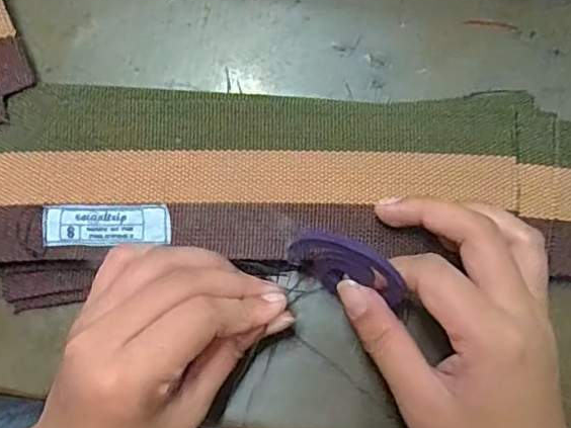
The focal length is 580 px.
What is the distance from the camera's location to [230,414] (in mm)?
277

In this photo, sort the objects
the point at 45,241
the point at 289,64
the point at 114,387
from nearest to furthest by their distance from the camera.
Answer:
the point at 114,387
the point at 45,241
the point at 289,64

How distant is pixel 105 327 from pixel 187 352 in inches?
1.31

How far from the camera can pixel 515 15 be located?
1.036 ft

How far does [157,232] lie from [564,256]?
0.642 ft

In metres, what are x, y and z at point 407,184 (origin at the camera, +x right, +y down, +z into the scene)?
(0.059, -0.014, 0.280)

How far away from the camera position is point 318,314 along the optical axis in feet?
0.925

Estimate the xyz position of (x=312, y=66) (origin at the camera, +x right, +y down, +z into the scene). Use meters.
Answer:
(0.014, -0.079, 0.310)

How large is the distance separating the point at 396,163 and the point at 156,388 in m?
0.152

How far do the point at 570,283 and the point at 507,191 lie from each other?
0.059 meters

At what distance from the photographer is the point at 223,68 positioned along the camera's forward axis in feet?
1.013

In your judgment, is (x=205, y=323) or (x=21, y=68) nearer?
(x=205, y=323)

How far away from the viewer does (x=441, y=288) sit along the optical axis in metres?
0.232

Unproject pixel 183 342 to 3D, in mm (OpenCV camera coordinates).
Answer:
(-39, 49, 219)

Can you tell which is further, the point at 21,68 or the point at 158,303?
the point at 21,68

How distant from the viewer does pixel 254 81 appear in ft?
1.004

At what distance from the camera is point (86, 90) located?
0.948ft

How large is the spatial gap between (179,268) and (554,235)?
0.588 ft

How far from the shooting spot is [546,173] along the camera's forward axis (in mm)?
284

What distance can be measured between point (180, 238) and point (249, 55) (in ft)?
0.352

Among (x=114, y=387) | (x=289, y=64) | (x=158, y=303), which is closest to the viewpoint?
(x=114, y=387)

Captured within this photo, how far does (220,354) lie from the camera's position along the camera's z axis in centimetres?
24.4

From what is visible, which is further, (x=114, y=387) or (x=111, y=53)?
(x=111, y=53)
